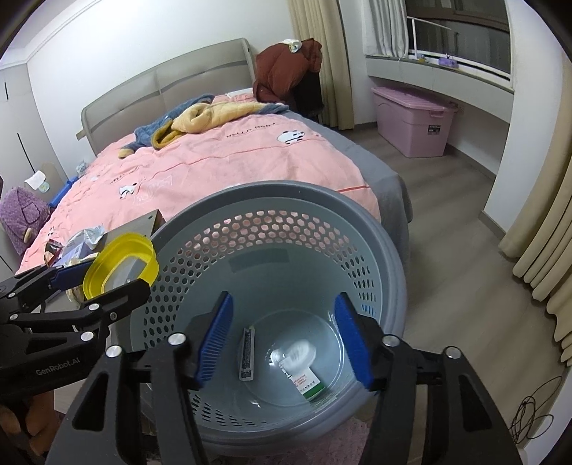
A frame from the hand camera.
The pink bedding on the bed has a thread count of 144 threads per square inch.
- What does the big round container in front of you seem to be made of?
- Grey plastic
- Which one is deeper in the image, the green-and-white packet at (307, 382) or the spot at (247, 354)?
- The spot at (247, 354).
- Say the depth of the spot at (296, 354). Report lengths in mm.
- 334 millimetres.
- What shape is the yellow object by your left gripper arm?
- It is a ring with an open middle.
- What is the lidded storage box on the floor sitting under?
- The window ledge
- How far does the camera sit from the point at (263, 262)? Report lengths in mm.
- 329 millimetres.
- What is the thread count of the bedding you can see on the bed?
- 144 threads per square inch
